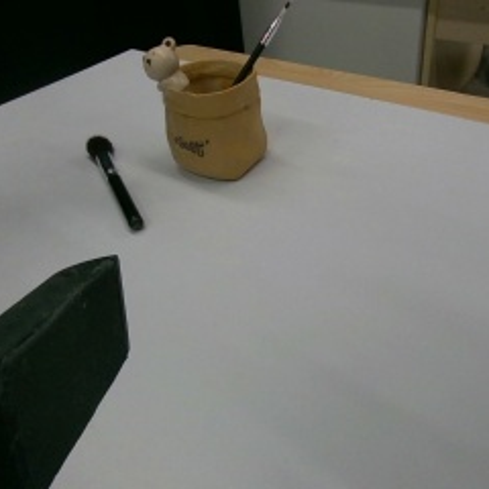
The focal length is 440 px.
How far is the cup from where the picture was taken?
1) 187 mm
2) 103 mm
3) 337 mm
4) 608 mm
3)
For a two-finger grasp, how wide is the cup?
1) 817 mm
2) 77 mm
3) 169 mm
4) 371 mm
2)
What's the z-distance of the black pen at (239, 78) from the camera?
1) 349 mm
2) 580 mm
1)
